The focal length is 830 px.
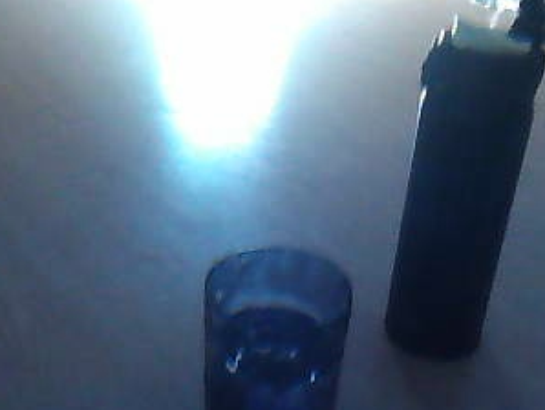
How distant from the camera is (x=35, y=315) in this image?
0.56 m

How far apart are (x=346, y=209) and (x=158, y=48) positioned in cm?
43.8

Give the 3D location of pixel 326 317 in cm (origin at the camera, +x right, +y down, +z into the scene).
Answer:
(3.0, 6.3, 45.8)

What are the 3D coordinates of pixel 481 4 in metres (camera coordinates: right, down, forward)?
(0.329, -0.314, 1.311)

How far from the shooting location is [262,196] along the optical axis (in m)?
0.72

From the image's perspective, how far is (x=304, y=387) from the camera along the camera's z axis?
42.3cm

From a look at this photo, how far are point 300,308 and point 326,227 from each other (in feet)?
0.72

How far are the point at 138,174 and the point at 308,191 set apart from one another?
154 millimetres

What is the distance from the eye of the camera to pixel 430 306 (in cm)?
52.7

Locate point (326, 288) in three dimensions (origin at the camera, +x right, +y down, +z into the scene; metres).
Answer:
(0.030, 0.046, 0.458)

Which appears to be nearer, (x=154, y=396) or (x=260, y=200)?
(x=154, y=396)

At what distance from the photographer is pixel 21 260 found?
2.027ft

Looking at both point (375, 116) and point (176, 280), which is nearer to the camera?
point (176, 280)

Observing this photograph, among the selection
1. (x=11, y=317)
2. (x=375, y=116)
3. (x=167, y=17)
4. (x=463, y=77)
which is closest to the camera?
(x=463, y=77)

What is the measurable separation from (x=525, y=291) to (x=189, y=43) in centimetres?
60.0

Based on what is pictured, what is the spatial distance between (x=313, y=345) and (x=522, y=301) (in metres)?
0.26

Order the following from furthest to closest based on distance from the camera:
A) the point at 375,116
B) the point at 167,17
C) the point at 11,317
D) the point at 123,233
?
1. the point at 167,17
2. the point at 375,116
3. the point at 123,233
4. the point at 11,317

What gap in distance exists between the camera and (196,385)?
19.99 inches

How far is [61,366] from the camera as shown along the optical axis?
0.52 meters

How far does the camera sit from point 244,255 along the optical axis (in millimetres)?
462

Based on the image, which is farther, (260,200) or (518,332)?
(260,200)

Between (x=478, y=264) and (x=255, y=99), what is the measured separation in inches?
18.00

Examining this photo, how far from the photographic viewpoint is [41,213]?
2.235ft
